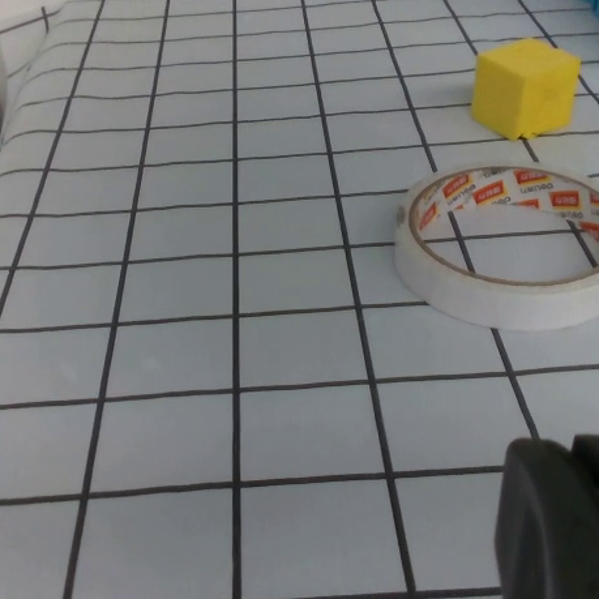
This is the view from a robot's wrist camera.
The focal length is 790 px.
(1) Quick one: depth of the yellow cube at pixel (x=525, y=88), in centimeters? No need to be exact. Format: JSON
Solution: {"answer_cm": 39}
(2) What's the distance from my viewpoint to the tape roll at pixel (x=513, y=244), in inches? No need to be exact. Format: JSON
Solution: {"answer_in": 13}
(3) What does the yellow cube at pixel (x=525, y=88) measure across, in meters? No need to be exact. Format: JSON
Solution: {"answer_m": 0.05}
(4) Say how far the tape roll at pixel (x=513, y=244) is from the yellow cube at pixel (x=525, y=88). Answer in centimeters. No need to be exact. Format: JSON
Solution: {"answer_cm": 9}
